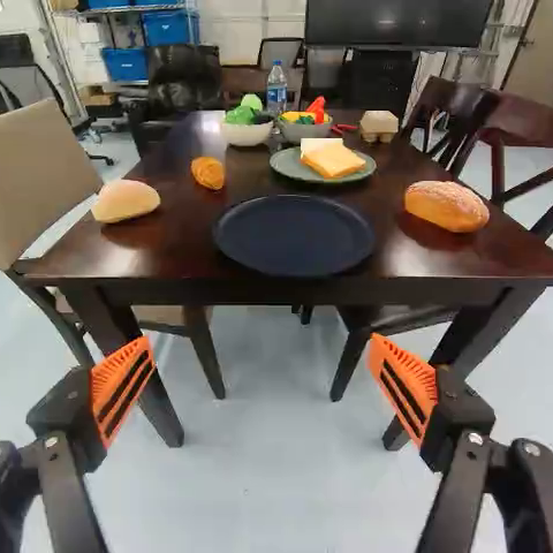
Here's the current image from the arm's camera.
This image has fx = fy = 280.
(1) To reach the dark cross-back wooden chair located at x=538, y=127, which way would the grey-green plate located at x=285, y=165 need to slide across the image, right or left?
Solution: Right.
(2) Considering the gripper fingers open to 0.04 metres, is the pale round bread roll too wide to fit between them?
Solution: Yes.
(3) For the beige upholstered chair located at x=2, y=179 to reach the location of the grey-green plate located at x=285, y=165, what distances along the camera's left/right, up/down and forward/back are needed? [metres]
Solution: Right: 0.672 metres, then up: 0.047 metres, then forward: 0.045 metres.
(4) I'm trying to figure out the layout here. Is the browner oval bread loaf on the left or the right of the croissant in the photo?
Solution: Right.
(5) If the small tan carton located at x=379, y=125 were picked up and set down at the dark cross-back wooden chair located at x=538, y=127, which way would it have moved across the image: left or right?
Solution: Right.
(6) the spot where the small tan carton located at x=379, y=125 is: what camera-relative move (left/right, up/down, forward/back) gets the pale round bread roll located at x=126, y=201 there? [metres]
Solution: Right: 0.584 metres, then up: 0.343 metres, then forward: 0.359 metres.
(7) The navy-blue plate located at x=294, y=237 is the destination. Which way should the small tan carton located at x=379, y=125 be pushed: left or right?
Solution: Left.
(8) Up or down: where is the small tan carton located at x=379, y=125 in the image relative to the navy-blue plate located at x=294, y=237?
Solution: Up.
